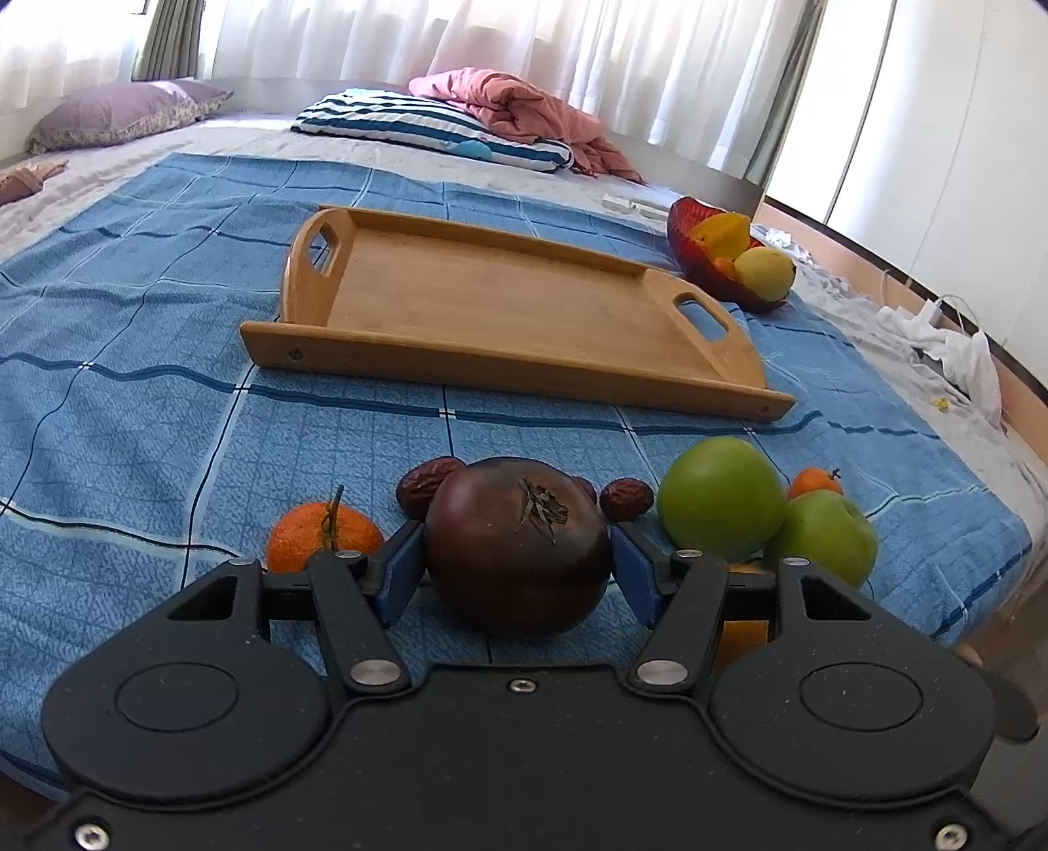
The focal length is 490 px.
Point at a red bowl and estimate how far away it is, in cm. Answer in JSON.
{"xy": [681, 232], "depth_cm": 60.0}
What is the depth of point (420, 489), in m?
0.182
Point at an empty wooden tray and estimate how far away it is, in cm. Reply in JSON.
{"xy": [497, 305], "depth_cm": 36.0}
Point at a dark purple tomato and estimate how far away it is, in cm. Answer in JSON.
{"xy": [517, 546], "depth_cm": 12.8}
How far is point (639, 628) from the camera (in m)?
0.170
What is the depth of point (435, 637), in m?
0.146
